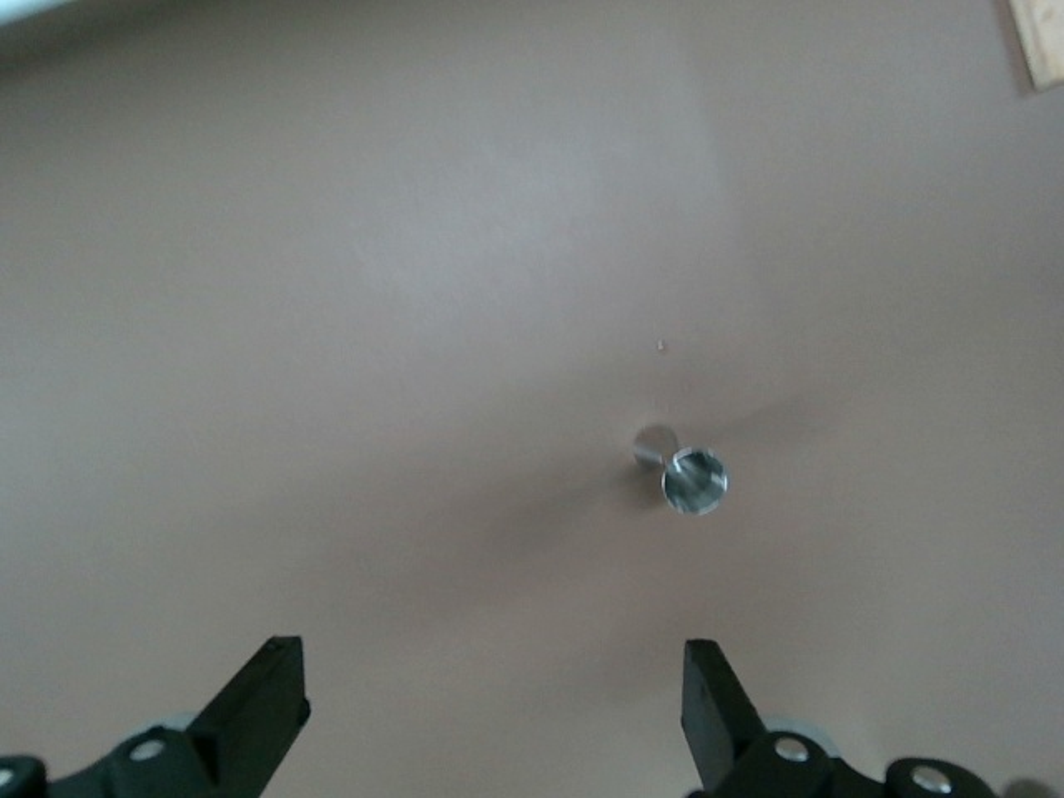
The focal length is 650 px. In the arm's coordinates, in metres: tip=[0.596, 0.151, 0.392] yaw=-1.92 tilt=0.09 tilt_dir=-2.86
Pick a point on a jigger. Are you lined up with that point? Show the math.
Jigger: at (685, 474)
Spot straight below the gripper: (500, 403)
Gap right in the image ≈ 0.135 m
Gap up in the image ≈ -0.040 m
Image right, in the arm's axes = (cos(yaw), sin(yaw)) = (cos(-1.92), sin(-1.92)) = (-0.342, -0.940)
Image up, in the arm's axes = (-sin(yaw), cos(yaw)) = (0.940, -0.342)
Move = gap right × image right + gap up × image up = 0.135 × (-0.342, -0.940) + (-0.040) × (0.940, -0.342) = (-0.084, -0.113) m
Target = tip + move = (0.596, 0.151) + (-0.084, -0.113) = (0.512, 0.038) m
Distance to move = √((-0.084)² + (-0.113)²) = 0.141 m
Lined up (within 0.02 m)? 0.141 ≥ 0.02, so no
